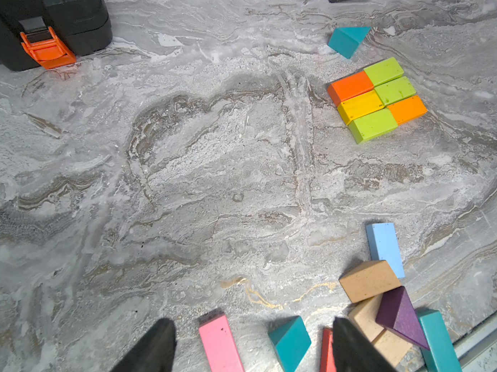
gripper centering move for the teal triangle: right: 5 inches, up: 5 inches
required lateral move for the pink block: left
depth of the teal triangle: 14 inches
